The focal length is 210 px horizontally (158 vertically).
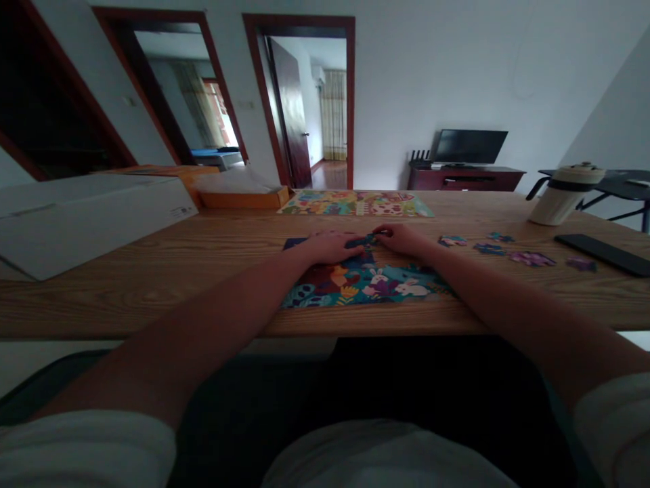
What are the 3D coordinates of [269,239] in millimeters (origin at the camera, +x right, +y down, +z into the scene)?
(-121, -14, 503)

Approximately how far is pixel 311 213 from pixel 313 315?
42.9cm

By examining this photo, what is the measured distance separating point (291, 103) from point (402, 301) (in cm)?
336.9

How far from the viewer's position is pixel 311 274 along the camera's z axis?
37.3cm

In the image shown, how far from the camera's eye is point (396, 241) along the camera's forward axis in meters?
0.39

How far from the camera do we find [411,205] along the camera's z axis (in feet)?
2.21

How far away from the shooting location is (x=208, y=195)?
66.1 cm

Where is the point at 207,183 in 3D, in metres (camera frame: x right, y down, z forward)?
(-0.319, -0.224, 0.649)

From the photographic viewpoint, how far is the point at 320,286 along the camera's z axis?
0.34 meters

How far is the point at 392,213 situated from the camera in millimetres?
616

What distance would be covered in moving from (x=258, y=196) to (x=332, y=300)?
497 millimetres

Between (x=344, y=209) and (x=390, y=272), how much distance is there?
365 mm

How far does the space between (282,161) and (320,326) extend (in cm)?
282.7

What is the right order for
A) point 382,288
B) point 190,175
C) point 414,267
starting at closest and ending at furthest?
point 382,288 → point 414,267 → point 190,175

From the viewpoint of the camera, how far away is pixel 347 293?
1.064 feet

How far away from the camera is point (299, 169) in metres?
3.19

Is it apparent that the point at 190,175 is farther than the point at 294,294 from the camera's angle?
Yes

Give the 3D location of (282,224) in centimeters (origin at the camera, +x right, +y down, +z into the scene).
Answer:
(-10.6, -6.7, 57.2)

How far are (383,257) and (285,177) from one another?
2.75 m

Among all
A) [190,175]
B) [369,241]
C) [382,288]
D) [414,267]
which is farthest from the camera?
[190,175]

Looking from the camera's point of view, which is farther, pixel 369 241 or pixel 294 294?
pixel 369 241

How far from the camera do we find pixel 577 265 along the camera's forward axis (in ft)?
1.12
